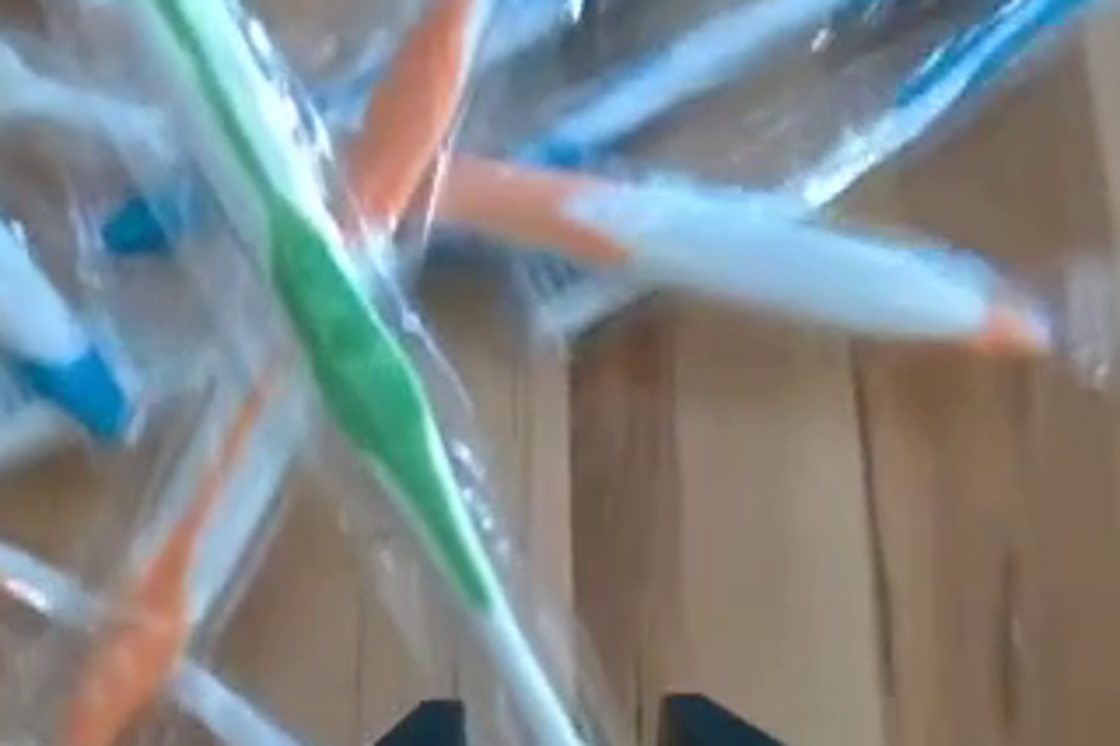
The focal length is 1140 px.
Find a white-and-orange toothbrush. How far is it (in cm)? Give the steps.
Pixel: (701, 239)
Edges: (442, 175), (1048, 322)
Size in the image = sqrt((1048 - 442)^2 + (322 - 175)^2) = 624 px
Actual size ≈ 9.0 cm
Depth = focal length * actual size / size in the image = 1140 * 9.0 / 624 = 16.4 cm
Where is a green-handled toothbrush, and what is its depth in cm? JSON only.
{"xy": [225, 92], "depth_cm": 15.0}
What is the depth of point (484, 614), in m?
0.14
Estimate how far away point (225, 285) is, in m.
0.15
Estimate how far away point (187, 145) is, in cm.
15.5
